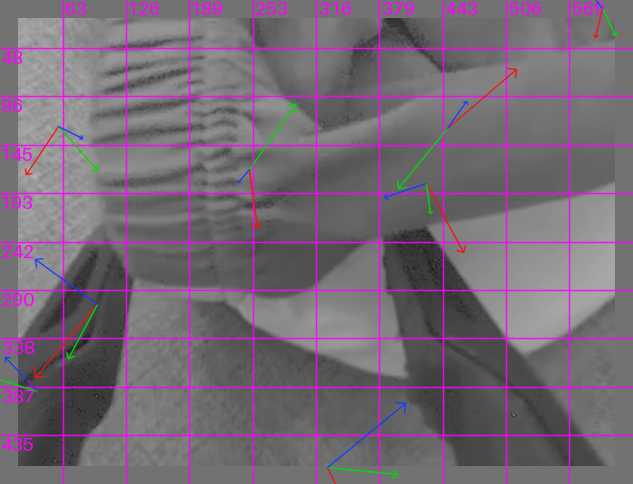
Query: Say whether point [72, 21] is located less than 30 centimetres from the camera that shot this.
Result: Yes.
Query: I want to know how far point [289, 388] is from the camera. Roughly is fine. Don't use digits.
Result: Twelve centimetres.
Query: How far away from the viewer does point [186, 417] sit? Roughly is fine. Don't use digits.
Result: Eleven centimetres.
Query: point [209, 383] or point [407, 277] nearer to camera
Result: Point [407, 277].
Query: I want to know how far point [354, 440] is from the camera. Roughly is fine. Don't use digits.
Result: Twelve centimetres.
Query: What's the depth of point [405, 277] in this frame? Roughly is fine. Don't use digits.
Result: Nine centimetres.
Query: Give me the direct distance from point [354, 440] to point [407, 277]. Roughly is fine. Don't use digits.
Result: Four centimetres.
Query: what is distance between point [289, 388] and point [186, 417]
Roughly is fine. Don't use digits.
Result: Two centimetres.
